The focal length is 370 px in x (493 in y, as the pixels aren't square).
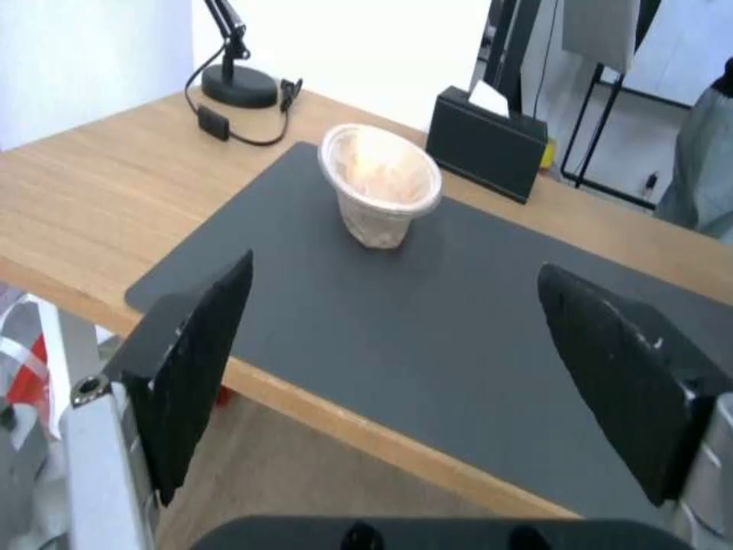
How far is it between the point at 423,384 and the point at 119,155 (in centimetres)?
43.5

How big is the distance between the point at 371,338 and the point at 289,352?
0.078m

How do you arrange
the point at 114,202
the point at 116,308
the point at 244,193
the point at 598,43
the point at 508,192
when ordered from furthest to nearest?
1. the point at 598,43
2. the point at 508,192
3. the point at 244,193
4. the point at 114,202
5. the point at 116,308

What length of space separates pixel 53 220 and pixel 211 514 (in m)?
0.910

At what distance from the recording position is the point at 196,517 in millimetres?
1061

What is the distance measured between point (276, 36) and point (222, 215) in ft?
1.838

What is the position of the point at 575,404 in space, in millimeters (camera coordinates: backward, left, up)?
(-343, -194, -86)

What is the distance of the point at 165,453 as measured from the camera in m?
0.085

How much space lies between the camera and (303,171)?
1.822ft

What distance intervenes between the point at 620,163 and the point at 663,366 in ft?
10.228

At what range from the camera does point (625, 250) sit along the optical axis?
1.961 feet

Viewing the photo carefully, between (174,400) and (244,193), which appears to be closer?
(174,400)

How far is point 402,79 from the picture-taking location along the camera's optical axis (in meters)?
0.819

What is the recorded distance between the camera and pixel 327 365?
323 mm

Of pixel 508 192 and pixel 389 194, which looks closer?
pixel 389 194

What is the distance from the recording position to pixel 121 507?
0.198 feet

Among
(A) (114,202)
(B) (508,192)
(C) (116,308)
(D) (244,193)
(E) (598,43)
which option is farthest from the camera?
(E) (598,43)

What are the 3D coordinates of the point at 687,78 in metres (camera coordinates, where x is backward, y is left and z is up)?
(-2.250, -1.964, 0.922)

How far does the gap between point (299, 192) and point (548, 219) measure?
1.374 ft

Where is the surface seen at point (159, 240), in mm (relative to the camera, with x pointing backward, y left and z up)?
(-382, 210, 31)

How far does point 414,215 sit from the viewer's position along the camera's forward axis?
38.9 centimetres

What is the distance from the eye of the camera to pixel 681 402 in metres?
0.076

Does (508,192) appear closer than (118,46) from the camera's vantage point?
Yes
